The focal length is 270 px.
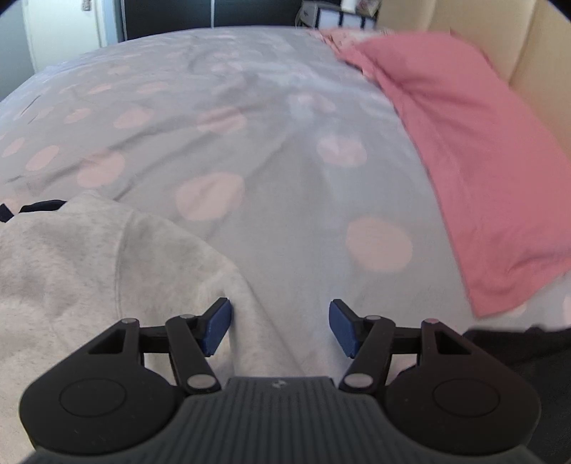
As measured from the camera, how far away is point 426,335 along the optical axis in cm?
7.6

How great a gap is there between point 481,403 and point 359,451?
0.033 m

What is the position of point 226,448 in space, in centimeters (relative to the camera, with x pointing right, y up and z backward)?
(-1.0, -3.6, -3.5)

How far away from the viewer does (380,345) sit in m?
0.075

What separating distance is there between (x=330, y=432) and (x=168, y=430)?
0.030 meters

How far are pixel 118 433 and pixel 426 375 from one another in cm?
7.1

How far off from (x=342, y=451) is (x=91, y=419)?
4.9 centimetres

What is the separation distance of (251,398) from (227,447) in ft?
0.049

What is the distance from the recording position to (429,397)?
0.046m

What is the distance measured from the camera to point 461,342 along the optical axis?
2.70 inches

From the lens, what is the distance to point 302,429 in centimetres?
4.1

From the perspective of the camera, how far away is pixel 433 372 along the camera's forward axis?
0.054 m

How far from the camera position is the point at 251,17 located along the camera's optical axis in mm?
1454

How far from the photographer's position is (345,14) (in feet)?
3.480

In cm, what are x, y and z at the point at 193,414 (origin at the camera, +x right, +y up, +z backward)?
(-1.8, -3.5, -4.3)

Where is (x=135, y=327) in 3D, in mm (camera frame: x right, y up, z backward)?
(-51, -30, -79)

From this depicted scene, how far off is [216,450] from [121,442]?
1.9 centimetres

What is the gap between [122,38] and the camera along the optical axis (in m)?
1.361
